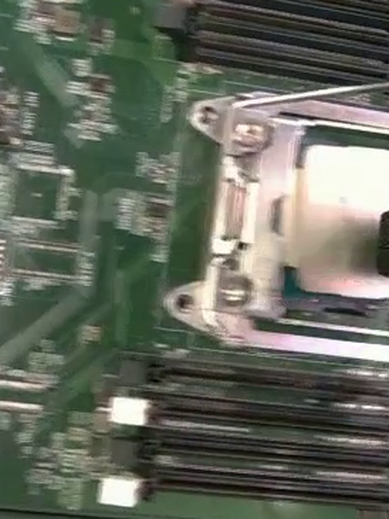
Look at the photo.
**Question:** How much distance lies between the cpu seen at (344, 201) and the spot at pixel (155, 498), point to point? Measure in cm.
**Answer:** 10.1 cm.

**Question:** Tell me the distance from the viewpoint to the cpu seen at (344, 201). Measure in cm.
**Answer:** 16.6 cm.

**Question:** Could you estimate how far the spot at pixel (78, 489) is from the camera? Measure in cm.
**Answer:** 15.8 cm.

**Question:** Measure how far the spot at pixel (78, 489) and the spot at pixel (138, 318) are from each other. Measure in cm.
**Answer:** 5.1 cm.

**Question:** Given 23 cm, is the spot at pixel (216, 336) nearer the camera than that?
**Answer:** Yes.

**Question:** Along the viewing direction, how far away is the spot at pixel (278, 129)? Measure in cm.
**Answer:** 16.7 cm.

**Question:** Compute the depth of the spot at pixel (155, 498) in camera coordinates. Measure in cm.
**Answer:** 15.7 cm.

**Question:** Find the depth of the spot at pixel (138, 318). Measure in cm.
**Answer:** 16.4 cm.

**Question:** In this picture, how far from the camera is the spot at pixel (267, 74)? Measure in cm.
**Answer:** 17.3 cm.

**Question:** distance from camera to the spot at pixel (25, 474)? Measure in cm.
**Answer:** 15.6 cm.

